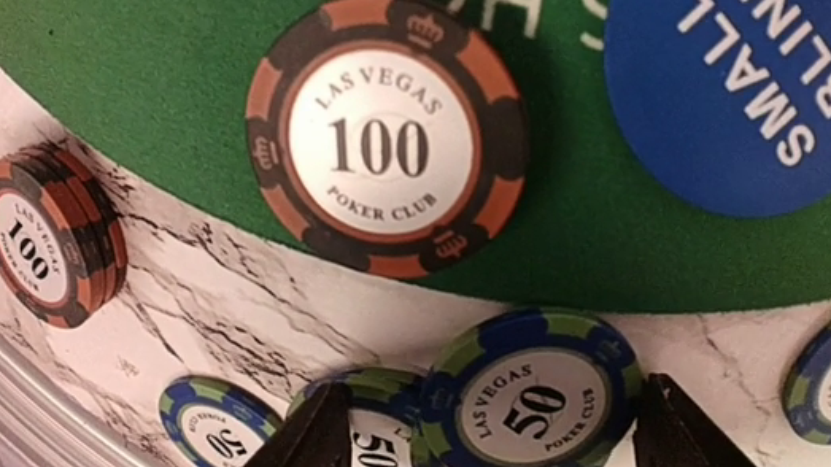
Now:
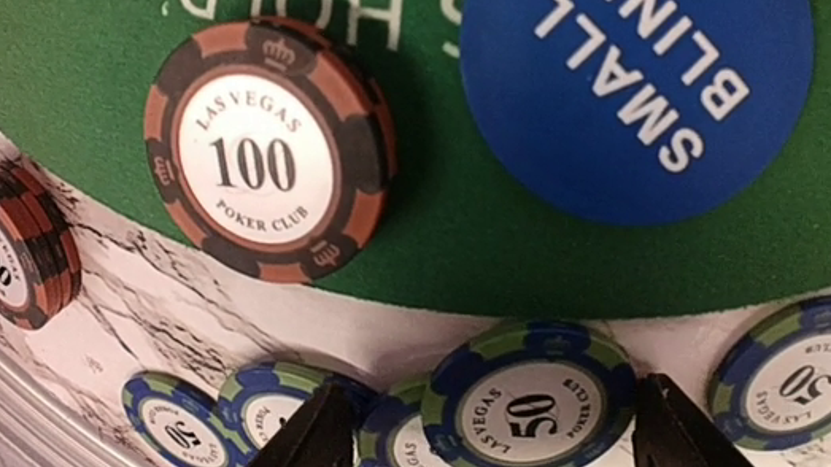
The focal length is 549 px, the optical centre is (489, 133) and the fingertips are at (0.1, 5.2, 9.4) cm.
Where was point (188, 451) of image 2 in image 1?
[230, 461]
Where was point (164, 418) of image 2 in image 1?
[207, 426]
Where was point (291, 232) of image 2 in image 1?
[413, 222]
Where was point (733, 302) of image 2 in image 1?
[820, 295]
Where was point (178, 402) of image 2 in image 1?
[228, 409]
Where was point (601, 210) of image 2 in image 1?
[722, 202]
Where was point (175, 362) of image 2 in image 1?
[228, 366]
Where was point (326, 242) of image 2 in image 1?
[453, 232]
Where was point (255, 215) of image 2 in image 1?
[372, 202]
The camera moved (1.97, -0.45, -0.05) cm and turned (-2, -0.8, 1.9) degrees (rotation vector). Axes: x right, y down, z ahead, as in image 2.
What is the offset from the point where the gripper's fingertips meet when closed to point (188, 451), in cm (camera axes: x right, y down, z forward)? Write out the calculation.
Match in image 1: (230, 461)
Lens distortion: too large to triangulate
Estimated depth ≈ 11.5 cm
Right of the camera ≈ -8.1 cm
Down from the camera ≈ 8.6 cm
From the fingertips = (right, down, depth) − fingertips = (-8.1, 8.6, 11.5) − (0.1, 5.2, 9.4) = (-8.2, 3.4, 2.1) cm
Between the fingers? no
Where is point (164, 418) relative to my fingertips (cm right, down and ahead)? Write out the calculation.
Match in image 1: (207, 426)
Lens distortion: too large to triangulate
Estimated depth ≈ 11.1 cm
Right of the camera ≈ -8.4 cm
Down from the camera ≈ 7.4 cm
From the fingertips = (right, down, depth) − fingertips = (-8.4, 7.4, 11.1) − (0.1, 5.2, 9.4) = (-8.5, 2.2, 1.7) cm
Between the fingers? no
